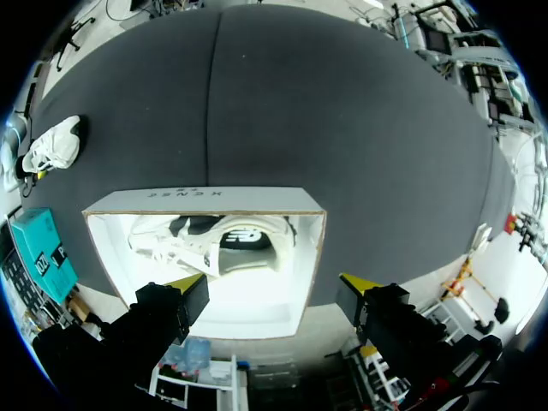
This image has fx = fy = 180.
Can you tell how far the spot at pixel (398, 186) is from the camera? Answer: About 0.324 metres.
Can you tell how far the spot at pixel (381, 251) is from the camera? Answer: About 0.385 metres.
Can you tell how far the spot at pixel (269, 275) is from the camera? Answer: About 0.359 metres.
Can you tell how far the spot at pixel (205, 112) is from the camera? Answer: About 0.235 metres.
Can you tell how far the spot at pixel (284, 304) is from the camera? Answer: About 0.401 metres.
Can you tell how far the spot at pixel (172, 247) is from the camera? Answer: About 0.212 metres.
